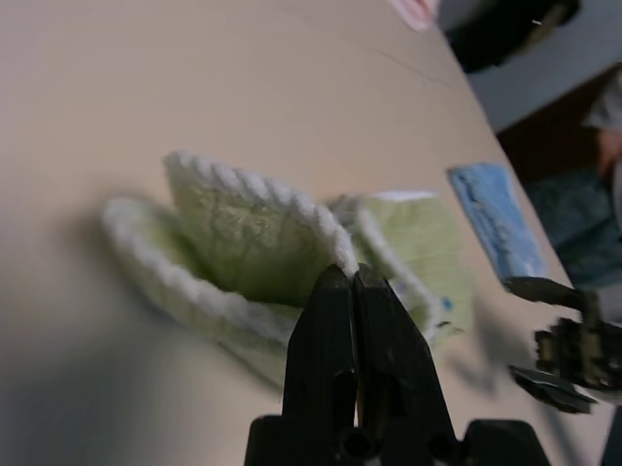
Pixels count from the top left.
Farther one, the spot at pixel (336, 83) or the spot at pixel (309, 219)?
The spot at pixel (336, 83).
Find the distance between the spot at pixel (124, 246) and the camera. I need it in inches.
5.4 inches.
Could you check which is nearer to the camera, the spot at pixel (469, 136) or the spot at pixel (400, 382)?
The spot at pixel (400, 382).
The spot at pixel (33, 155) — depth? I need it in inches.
6.7 inches.
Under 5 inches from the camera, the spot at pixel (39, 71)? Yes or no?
No.
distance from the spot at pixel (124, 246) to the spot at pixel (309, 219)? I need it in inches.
2.8 inches.
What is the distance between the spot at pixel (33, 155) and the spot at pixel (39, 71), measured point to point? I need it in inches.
1.9 inches.
